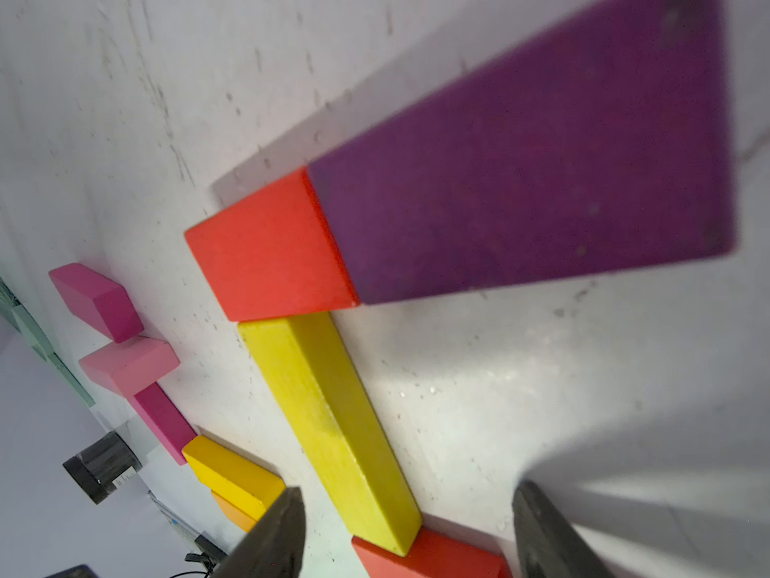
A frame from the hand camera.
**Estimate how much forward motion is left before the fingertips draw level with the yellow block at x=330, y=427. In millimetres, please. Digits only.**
18

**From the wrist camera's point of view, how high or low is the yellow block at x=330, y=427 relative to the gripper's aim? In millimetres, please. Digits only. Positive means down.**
-9

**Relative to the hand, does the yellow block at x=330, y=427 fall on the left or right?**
left

